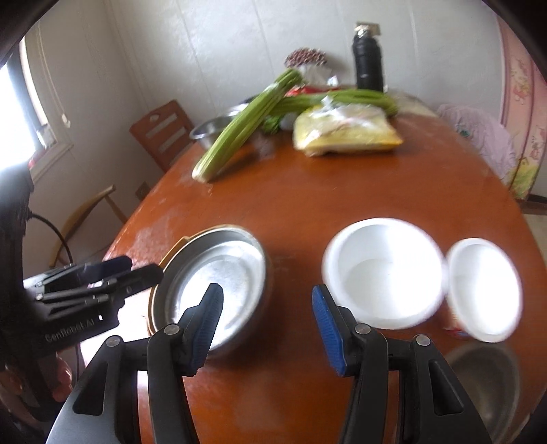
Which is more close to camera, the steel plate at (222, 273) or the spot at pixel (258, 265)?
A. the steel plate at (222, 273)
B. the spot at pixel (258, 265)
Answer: B. the spot at pixel (258, 265)
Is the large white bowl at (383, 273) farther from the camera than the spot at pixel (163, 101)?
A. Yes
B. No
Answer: B. No
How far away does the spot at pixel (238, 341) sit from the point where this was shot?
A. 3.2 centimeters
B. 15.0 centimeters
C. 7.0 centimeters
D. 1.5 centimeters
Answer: B. 15.0 centimeters
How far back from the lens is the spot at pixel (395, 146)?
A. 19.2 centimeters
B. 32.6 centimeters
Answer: B. 32.6 centimeters
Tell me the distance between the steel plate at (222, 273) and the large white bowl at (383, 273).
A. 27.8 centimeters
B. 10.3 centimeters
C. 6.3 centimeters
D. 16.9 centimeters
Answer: D. 16.9 centimeters
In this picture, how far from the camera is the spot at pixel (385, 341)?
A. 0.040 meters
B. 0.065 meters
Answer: B. 0.065 meters
